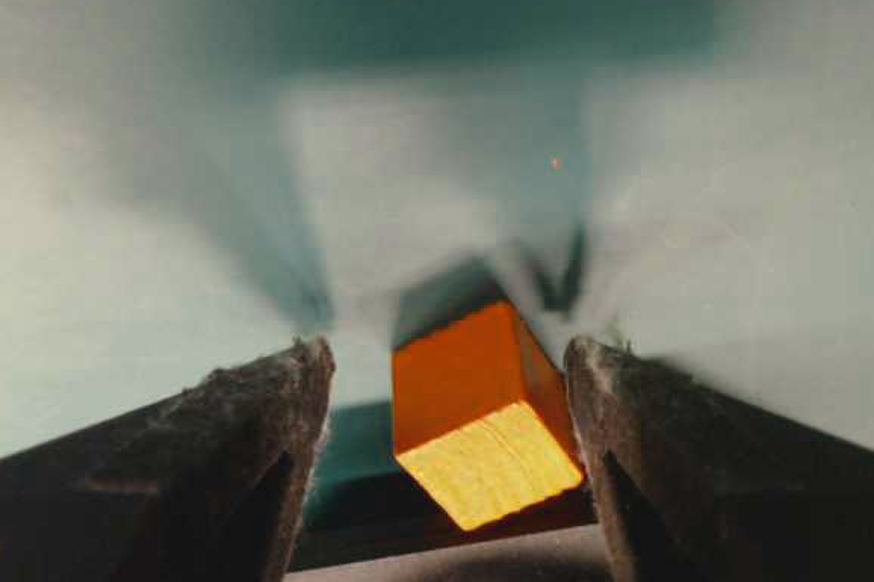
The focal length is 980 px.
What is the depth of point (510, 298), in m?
0.19
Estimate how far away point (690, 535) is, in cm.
10.9
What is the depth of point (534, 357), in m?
0.18
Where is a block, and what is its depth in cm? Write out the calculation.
Location: (483, 433)
Edges: (439, 330), (519, 508)
Size in pixels = √((519 − 439)² + (508 − 330)²) = 195 px
Actual size ≈ 3.7 cm
Distance from the camera = focal length × actual size ÷ size in pixels = 980 × 3.7 ÷ 195 = 18.6 cm
